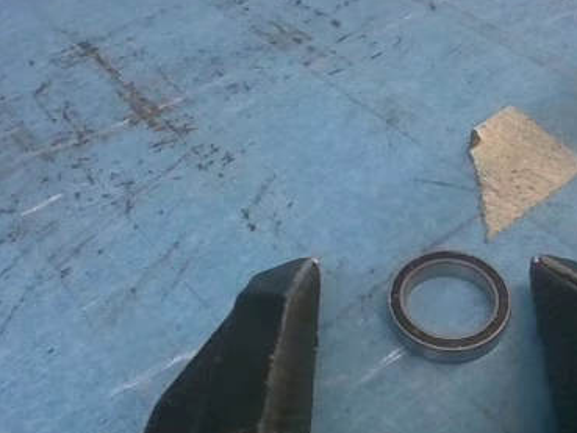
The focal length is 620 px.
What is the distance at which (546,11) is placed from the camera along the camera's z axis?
161 mm

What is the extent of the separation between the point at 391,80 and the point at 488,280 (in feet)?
0.215

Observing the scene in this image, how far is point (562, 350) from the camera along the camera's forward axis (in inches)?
3.61

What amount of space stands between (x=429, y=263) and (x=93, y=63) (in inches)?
4.51

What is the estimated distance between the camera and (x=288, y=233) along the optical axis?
12.2 cm

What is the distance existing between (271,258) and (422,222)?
3.0cm

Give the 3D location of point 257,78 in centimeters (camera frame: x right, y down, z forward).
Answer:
(-0.7, -3.5, 16.0)

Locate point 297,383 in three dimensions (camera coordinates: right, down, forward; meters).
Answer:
(0.001, 0.022, 0.082)

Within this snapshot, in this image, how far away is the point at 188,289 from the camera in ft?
0.382

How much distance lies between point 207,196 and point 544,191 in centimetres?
6.9

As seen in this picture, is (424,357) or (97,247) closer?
(424,357)

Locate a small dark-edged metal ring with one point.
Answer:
(447, 304)

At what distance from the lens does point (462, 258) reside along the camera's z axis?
0.108 metres

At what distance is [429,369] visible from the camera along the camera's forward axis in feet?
0.316

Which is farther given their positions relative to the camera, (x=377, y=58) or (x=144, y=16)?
(x=144, y=16)

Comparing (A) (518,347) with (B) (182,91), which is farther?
(B) (182,91)

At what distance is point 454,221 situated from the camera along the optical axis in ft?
0.383

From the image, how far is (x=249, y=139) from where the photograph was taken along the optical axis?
0.144m
